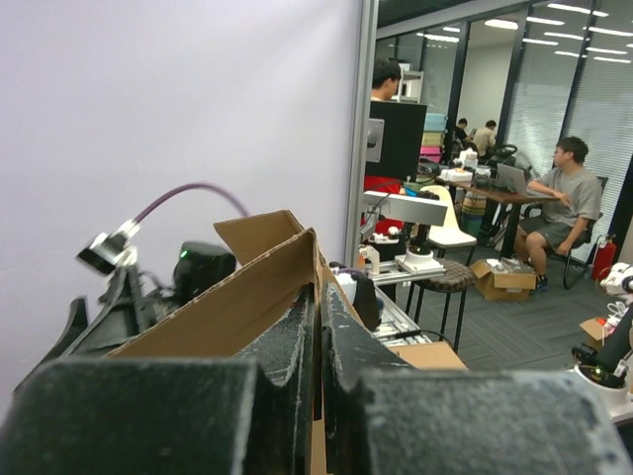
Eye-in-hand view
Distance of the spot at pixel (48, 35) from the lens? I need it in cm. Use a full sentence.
In this image, the depth of the spot at pixel (48, 35) is roughly 64 cm.
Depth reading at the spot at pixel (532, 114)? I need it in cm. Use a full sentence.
The depth at the spot at pixel (532, 114) is 414 cm.
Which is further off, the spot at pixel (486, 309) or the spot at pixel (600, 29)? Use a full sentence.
Of the spot at pixel (486, 309) and the spot at pixel (600, 29), the more distant from the viewpoint is the spot at pixel (600, 29).
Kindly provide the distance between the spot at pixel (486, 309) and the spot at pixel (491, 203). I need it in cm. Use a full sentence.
The real-world distance between the spot at pixel (486, 309) and the spot at pixel (491, 203) is approximately 162 cm.
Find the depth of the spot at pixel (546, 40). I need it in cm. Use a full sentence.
The distance between the lens and the spot at pixel (546, 40) is 396 cm.
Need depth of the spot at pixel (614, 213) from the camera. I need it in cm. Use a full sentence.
The z-distance from the camera to the spot at pixel (614, 213) is 340 cm.
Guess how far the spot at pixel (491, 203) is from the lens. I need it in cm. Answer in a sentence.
The camera's distance to the spot at pixel (491, 203) comes out to 411 cm.
